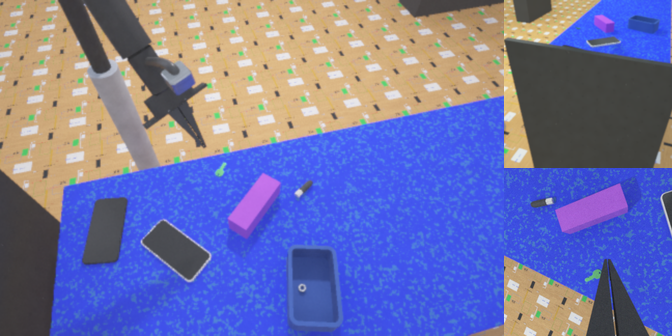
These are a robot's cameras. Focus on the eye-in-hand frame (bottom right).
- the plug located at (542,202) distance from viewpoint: 36 centimeters
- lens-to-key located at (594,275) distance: 34 centimeters
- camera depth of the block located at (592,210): 30 centimeters
